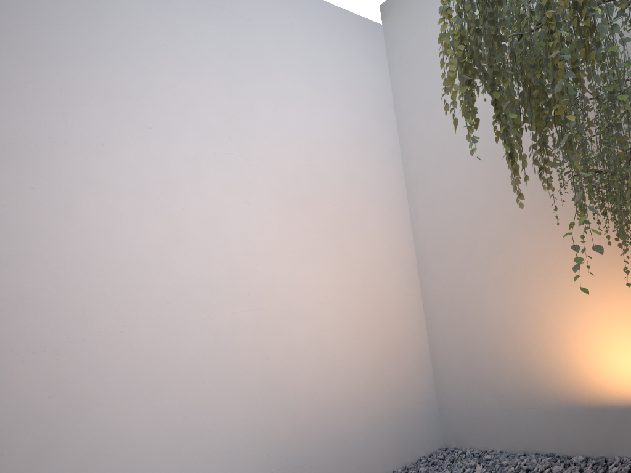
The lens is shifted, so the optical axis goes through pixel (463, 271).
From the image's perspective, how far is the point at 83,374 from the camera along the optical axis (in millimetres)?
2209

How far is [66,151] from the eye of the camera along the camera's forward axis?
7.53ft

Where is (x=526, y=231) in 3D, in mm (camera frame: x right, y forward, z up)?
(402, 3232, 247)

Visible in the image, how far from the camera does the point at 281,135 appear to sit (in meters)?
3.15

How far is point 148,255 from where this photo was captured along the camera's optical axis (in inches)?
97.4

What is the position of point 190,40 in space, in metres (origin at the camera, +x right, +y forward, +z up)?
(-1.49, 2.80, 1.25)

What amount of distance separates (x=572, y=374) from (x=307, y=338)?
1584 mm

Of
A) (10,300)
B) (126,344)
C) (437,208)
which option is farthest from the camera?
(437,208)

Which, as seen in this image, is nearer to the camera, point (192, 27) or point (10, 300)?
point (10, 300)

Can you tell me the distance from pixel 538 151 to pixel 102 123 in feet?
6.80

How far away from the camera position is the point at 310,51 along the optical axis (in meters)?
3.42

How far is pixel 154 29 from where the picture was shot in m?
2.67

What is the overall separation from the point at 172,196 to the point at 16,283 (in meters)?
0.75

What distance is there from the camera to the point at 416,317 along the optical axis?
376 cm

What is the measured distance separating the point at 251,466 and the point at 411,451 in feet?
3.76

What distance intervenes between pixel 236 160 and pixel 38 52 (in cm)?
94

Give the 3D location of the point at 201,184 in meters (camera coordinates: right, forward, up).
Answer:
(-1.38, 2.72, 0.46)

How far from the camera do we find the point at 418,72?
12.4ft

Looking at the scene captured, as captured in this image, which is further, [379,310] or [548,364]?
[379,310]

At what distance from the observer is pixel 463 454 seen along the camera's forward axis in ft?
11.5

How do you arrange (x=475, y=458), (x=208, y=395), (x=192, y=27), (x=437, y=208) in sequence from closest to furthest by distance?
1. (x=208, y=395)
2. (x=192, y=27)
3. (x=475, y=458)
4. (x=437, y=208)

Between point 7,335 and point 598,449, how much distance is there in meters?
2.86

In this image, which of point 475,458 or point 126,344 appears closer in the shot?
point 126,344
